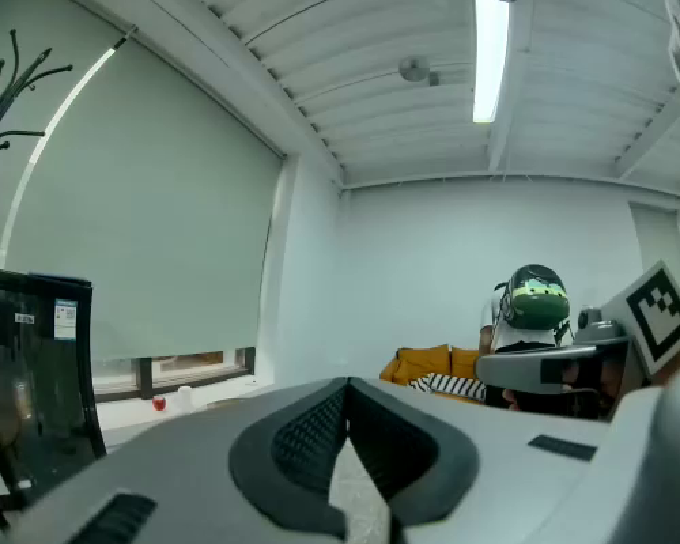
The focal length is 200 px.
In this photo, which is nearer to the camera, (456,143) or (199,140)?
(199,140)

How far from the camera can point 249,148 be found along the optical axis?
161.2 centimetres

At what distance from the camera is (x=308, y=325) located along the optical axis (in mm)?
2073

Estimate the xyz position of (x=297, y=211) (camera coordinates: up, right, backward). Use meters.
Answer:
(0.590, -0.417, -1.949)

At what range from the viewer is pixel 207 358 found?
63.52 inches

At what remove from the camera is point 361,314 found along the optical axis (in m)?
2.481

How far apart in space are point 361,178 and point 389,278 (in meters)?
1.417

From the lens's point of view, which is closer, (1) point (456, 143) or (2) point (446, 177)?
(1) point (456, 143)

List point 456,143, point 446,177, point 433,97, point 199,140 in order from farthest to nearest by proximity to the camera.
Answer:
point 446,177 → point 456,143 → point 433,97 → point 199,140

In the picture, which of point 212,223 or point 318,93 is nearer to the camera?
point 212,223

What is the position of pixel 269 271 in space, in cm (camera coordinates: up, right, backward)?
(0.8, -62.8, -180.1)

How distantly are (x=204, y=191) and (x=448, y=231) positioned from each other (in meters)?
2.456

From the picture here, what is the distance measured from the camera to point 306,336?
6.699 feet

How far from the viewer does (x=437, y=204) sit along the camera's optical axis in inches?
93.36

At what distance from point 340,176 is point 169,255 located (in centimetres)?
225.0

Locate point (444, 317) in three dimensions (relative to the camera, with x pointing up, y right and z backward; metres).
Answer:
(-0.507, 1.160, -2.108)

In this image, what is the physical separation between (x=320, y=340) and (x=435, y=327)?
4.336 ft

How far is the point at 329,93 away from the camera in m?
1.578

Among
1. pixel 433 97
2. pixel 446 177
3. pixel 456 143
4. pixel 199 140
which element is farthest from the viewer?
pixel 446 177

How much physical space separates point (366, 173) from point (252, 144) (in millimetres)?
1564

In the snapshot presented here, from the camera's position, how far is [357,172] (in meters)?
2.737

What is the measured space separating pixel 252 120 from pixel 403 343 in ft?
9.060

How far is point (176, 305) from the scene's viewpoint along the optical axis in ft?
3.585
